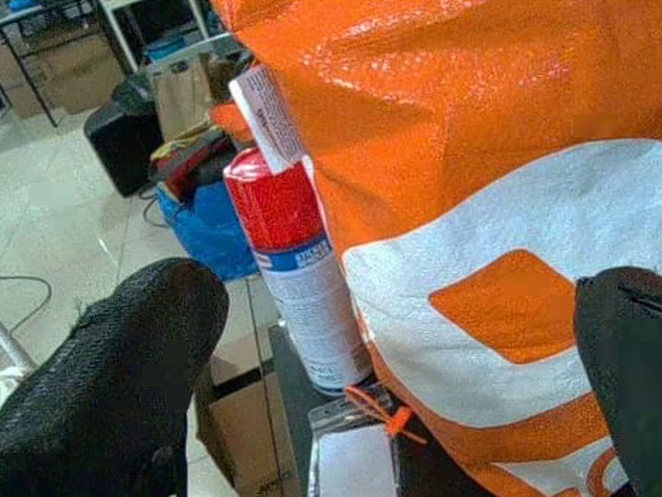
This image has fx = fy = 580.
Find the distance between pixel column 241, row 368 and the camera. 38.3 inches
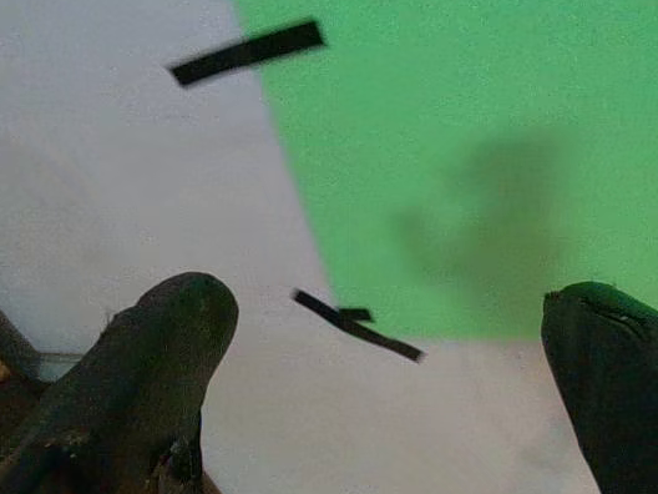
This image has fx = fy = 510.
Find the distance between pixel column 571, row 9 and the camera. 9.6 inches
